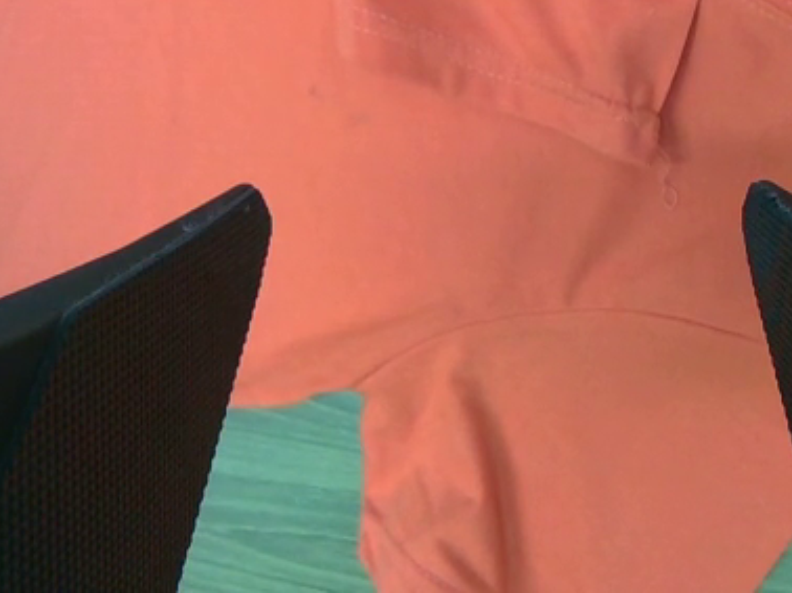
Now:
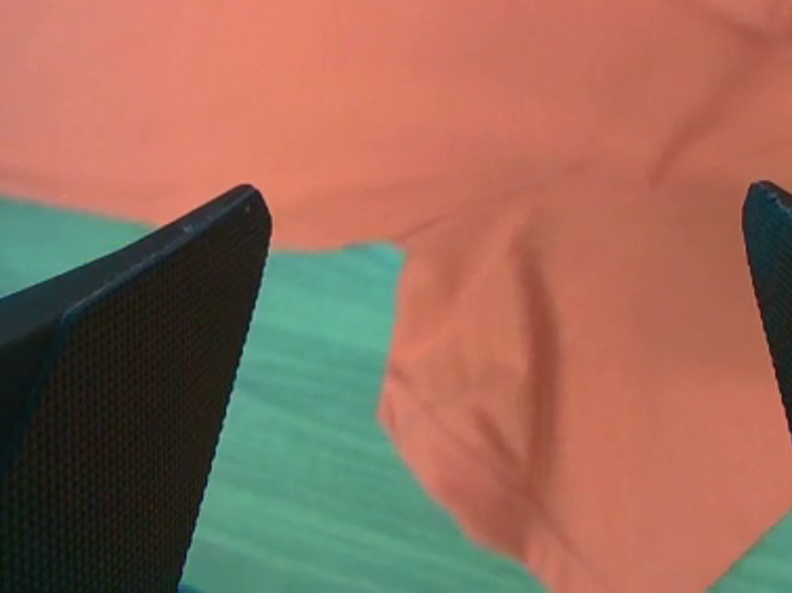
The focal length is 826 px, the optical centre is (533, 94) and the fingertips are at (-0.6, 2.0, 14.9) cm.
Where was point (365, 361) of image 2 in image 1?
[343, 501]
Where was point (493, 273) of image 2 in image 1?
[441, 406]
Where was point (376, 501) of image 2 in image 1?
out of view
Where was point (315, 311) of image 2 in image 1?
[294, 459]
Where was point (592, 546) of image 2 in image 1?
out of view
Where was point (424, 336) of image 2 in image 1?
[390, 472]
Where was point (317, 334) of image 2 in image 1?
[299, 480]
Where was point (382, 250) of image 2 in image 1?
[343, 396]
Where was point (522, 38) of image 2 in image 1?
[430, 186]
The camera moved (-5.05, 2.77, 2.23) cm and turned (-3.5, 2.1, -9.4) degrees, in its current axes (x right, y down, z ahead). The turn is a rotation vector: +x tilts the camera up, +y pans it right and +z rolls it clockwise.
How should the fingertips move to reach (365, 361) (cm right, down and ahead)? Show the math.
In image 1: (343, 501)
Lens distortion: small
Corrected for the turn = (343, 501) rotated by (3.5, -2.1, 9.4) degrees = (257, 406)
Parallax in x = 257 - 365 = -108 px
Pixels from centre = 257 - 533 = -276 px
Depth = (focal length · move right - pixels from centre · move ahead) / parallax = (826 · (-5.05) - (-276) · 2.23) / (-108) = (-4171.3 - (-615.48)) / (-108) = -3555.82 / (-108) = 32.9 cm
Right of the camera = (x - centre x) · depth / focal length = (365 - 533) · 32.9 / 826 = -6.7 cm
Down from the camera = (y - centre y) · depth / focal length = (361 - 94) · 32.9 / 826 = 10.6 cm
From the fingertips = (right, down, depth) - fingertips = (-6.7, 10.6, 32.9) - (-0.6, 2.0, 14.9) = (-6.1, 8.6, 18.0) cm
Between the fingers? no
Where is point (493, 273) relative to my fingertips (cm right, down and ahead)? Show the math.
In image 1: (441, 406)
Lens distortion: small
Corrected for the turn = (441, 406) rotated by (3.5, -2.1, 9.4) degrees = (367, 330)
Parallax in x = 367 - 493 = -126 px
Pixels from centre = 367 - 533 = -166 px
Depth = (focal length · move right - pixels from centre · move ahead) / parallax = (826 · (-5.05) - (-166) · 2.23) / (-126) = (-4171.3 - (-370.18)) / (-126) = -3801.12 / (-126) = 30.2 cm
Right of the camera = (x - centre x) · depth / focal length = (493 - 533) · 30.2 / 826 = -1.5 cm
Down from the camera = (y - centre y) · depth / focal length = (273 - 94) · 30.2 / 826 = 6.5 cm
From the fingertips = (right, down, depth) - fingertips = (-1.5, 6.5, 30.2) - (-0.6, 2.0, 14.9) = (-0.9, 4.5, 15.3) cm
Between the fingers? no
